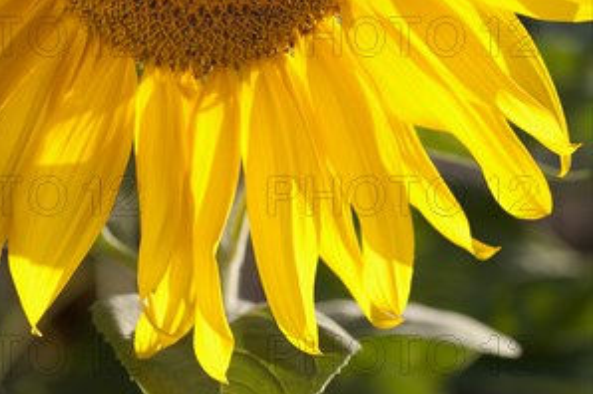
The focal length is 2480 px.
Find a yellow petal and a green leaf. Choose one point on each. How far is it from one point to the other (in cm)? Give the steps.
Yellow petal: at (213, 213), depth ≈ 75.8 cm
Green leaf: at (247, 387), depth ≈ 71.1 cm
Gap in the image plane ≈ 4.8 cm
Depth gap = 75.8 - 71.1 = 4.7 cm
Total distance = sqrt(gap in the image plane^2 + depth gap^2) = sqrt(4.8^2 + 4.7^2) = 6.7 cm
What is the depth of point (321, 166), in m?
0.766
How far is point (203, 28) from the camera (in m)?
0.777
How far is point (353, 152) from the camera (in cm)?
75.5
